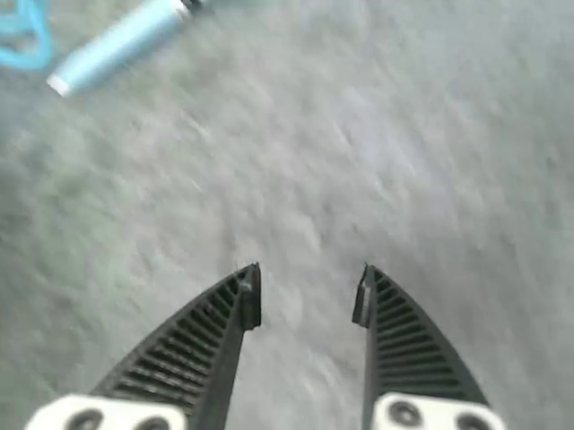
Could you tell me how far apart the spot at pixel x=264, y=331 and the spot at pixel x=559, y=389 really are? In millimeters, please.
Approximately 140 millimetres
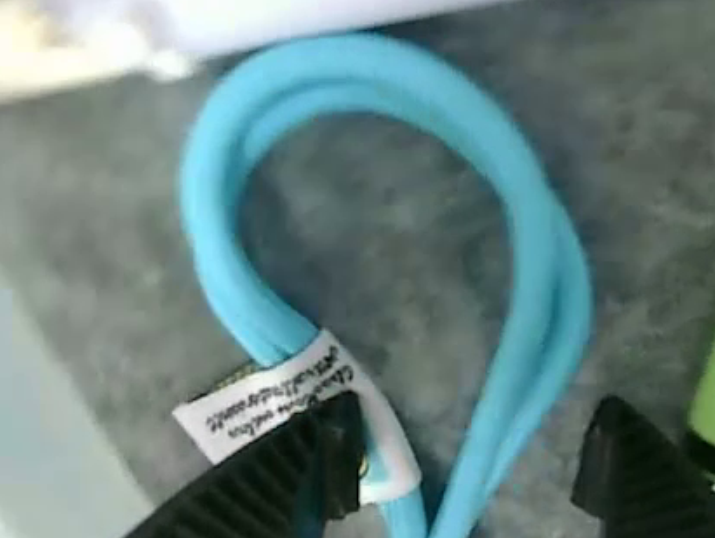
Could you tell me how far apart the spot at pixel x=291, y=136 and the spot at pixel x=503, y=406 really are? In millimeters, please.
Approximately 53 millimetres
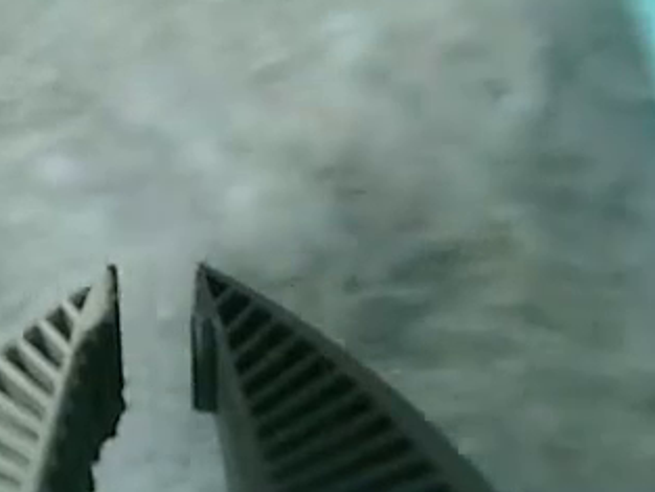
Could you tell me how far apart the spot at pixel x=141, y=350 and the spot at pixel x=76, y=210 really are? In millimeters, please.
Approximately 27 millimetres
